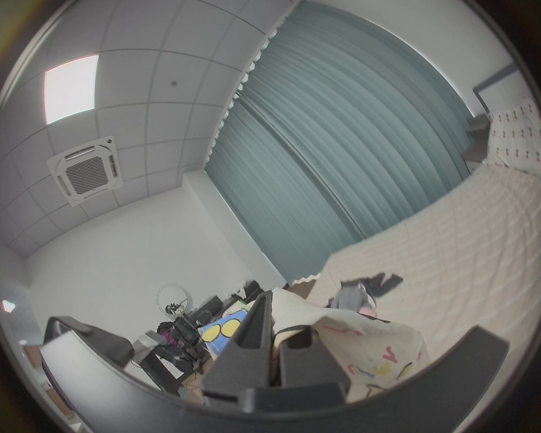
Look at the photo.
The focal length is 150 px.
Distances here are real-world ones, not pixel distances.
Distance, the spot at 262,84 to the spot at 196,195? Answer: 2.08 m
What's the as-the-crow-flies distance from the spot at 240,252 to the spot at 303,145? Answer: 1.89 m
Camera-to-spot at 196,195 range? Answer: 2.49 m
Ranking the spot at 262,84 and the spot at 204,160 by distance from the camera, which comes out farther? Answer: The spot at 204,160
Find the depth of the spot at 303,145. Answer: 1.49 m
